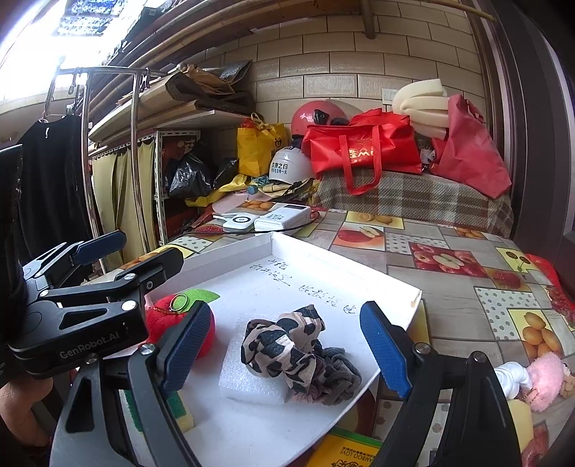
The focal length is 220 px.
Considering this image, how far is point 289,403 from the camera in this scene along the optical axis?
0.136 meters

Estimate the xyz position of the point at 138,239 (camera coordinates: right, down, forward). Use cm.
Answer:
(-85.5, -2.5, 110.2)

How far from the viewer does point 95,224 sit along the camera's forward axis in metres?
0.590

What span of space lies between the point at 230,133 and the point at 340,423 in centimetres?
128.8

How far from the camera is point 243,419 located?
0.122 meters

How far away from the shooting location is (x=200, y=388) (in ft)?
0.473

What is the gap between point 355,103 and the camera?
0.855 metres

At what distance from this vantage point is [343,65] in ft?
2.603

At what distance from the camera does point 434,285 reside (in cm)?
27.5

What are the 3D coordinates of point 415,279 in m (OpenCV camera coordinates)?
(0.201, 0.055, 0.294)

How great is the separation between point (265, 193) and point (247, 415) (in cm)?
82.0

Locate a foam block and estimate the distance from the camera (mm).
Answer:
[244,380], 136 mm

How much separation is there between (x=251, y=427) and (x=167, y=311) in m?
0.117

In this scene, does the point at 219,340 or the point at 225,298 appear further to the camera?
the point at 225,298

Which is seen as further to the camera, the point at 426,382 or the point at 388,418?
the point at 388,418

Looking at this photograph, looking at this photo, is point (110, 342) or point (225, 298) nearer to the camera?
point (110, 342)

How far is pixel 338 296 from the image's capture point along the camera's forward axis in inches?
10.42

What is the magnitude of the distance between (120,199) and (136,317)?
55.75 inches
